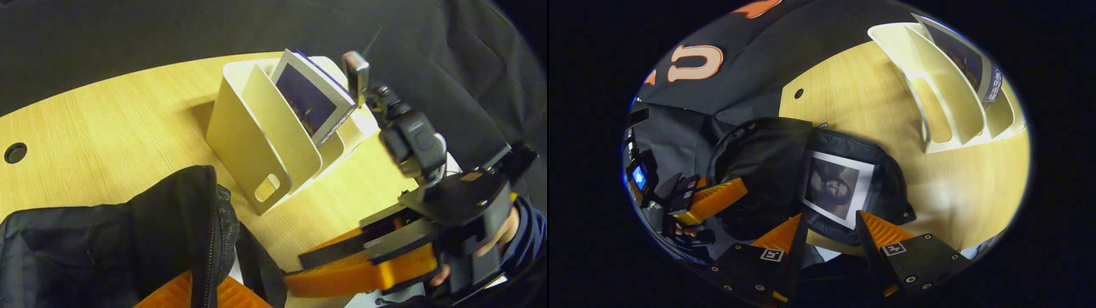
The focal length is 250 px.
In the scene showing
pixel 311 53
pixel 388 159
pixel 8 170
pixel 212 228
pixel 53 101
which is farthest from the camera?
pixel 311 53

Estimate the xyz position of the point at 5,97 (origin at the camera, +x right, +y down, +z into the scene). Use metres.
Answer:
(-0.554, -0.175, 0.277)

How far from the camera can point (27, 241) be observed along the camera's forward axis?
18.6cm

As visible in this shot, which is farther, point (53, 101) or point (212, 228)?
point (53, 101)

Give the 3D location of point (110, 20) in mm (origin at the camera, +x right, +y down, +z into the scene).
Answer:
(-278, -312, 332)

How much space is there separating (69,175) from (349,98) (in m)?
0.508

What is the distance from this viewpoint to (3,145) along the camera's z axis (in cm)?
28.0

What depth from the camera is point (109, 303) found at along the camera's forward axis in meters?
0.212

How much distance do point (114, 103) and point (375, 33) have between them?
48.63 inches

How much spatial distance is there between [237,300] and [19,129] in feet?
1.953

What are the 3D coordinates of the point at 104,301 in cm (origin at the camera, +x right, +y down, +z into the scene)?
(-21.0, 22.4, 21.0)

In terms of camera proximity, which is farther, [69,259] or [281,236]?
[281,236]

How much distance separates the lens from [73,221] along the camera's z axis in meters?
0.249

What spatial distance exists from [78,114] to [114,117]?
0.297 feet

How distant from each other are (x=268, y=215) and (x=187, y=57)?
528mm

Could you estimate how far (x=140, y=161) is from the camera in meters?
0.412

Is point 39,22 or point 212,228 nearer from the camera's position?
point 212,228

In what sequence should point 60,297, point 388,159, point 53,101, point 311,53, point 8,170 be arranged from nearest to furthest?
point 60,297 < point 8,170 < point 53,101 < point 388,159 < point 311,53

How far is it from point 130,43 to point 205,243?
0.541 m

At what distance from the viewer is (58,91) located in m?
0.398

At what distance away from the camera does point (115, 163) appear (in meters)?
0.387

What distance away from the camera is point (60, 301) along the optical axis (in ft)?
0.562

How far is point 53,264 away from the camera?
7.84 inches
